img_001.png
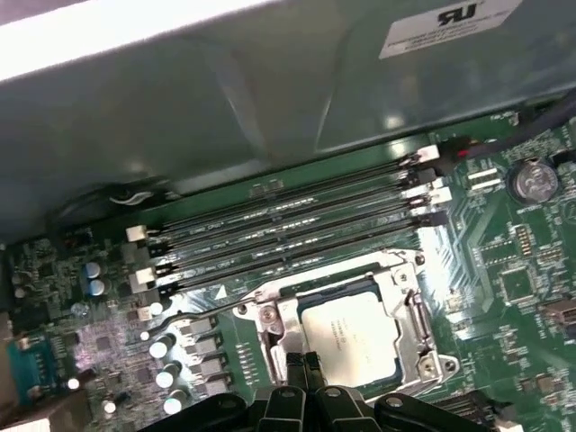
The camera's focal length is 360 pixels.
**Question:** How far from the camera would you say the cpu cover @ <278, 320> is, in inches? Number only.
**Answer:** 7.0

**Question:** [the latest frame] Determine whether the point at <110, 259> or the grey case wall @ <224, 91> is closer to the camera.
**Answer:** grey case wall @ <224, 91>

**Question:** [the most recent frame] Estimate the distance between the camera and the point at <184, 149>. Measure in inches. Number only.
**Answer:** 4.9

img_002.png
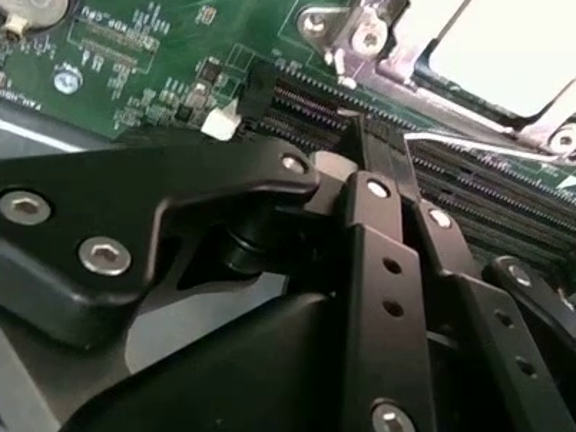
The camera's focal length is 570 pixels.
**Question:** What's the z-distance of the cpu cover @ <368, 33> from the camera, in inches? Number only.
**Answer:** 5.5

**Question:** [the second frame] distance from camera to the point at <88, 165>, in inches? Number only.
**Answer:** 3.4

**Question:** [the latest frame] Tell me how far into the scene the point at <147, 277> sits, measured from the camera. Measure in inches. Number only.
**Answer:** 2.9

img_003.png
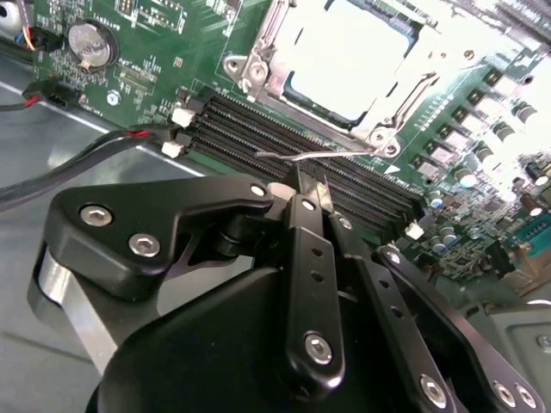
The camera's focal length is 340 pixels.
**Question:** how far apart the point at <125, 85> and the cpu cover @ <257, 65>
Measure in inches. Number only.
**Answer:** 2.9

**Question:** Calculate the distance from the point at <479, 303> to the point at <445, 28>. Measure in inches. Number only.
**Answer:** 6.1

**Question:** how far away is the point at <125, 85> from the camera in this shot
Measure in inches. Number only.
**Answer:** 7.1

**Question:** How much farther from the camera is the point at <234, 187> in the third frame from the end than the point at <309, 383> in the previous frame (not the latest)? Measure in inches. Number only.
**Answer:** 4.3

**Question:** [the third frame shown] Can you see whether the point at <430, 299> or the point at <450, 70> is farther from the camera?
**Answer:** point at <450, 70>

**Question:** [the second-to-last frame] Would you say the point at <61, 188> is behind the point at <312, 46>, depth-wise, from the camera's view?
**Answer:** No

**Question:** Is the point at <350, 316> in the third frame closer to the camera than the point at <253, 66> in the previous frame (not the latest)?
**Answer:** Yes

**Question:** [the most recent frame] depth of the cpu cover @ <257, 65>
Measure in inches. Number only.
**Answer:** 6.3

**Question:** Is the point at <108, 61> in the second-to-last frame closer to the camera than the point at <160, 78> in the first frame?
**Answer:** No

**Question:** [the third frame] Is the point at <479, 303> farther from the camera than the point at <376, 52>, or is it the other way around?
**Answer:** point at <479, 303>

